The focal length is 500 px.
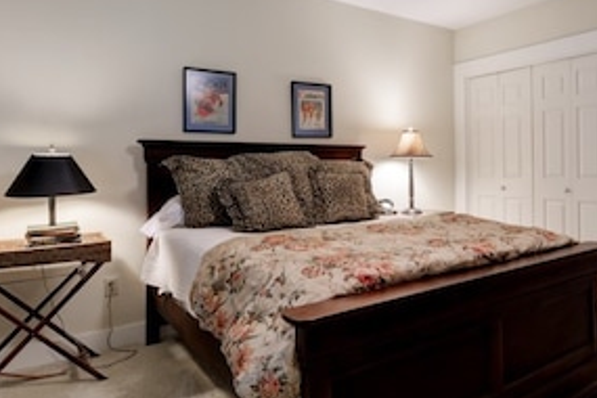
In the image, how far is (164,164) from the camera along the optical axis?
132 inches

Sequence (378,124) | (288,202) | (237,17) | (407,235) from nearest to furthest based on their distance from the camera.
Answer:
(407,235) → (288,202) → (237,17) → (378,124)

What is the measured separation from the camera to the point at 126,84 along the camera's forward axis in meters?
3.38

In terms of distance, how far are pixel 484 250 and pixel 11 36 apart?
281 centimetres

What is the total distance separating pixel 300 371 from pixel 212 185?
1.86 metres

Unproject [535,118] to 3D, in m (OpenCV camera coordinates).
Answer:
(2.04, -0.69, 3.92)

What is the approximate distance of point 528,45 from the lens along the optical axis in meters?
3.88

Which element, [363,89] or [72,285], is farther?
[363,89]

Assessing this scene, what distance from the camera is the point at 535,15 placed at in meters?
3.81

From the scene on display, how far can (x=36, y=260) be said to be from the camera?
277cm

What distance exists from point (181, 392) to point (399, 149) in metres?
2.38

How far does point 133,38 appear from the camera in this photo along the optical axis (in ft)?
11.0

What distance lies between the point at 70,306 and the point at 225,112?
151cm

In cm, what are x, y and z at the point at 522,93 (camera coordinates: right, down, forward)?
(198, -93, 402)

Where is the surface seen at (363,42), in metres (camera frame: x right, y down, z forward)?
(0.59, -1.35, 4.16)

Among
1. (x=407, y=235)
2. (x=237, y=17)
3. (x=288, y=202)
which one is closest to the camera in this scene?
(x=407, y=235)

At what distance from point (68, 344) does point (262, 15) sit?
246 centimetres

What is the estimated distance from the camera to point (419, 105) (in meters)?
4.53

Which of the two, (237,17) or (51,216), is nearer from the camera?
(51,216)

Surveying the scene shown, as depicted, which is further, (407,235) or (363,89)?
(363,89)

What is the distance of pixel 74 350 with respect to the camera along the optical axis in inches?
131

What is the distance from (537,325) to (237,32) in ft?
9.16

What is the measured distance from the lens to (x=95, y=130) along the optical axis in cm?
333
